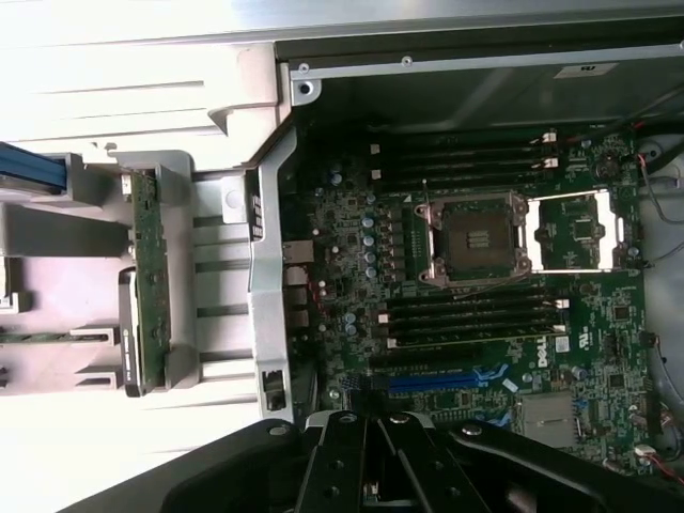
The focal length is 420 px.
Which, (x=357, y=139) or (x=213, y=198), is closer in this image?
(x=357, y=139)

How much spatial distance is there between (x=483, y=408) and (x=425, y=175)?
8.02 inches

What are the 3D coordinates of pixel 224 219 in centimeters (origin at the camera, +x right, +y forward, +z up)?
(-6.0, 21.7, 2.2)

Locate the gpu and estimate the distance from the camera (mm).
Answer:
[148, 277], 301 mm

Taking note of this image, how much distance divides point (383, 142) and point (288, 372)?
21.2 cm

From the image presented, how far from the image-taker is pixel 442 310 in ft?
1.152

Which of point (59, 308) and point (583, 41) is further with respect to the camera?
point (59, 308)

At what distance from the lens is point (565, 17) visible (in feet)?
1.227

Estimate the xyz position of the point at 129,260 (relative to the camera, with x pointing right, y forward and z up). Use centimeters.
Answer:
(-18.4, 36.5, 0.1)

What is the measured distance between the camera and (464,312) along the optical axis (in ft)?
1.152

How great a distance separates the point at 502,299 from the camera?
353 mm

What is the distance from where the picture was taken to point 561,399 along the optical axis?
356mm

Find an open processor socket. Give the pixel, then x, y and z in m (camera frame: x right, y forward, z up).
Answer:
(475, 241), at (0.112, 0.352, 0.017)

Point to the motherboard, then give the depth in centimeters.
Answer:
(353, 267), 35.2 centimeters

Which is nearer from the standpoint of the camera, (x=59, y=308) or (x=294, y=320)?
(x=294, y=320)

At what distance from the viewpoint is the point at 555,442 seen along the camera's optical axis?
0.356 m

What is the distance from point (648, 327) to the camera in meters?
0.368

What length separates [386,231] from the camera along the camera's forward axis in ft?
1.150

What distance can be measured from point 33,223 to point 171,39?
0.708 feet

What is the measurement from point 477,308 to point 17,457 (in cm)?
42.5
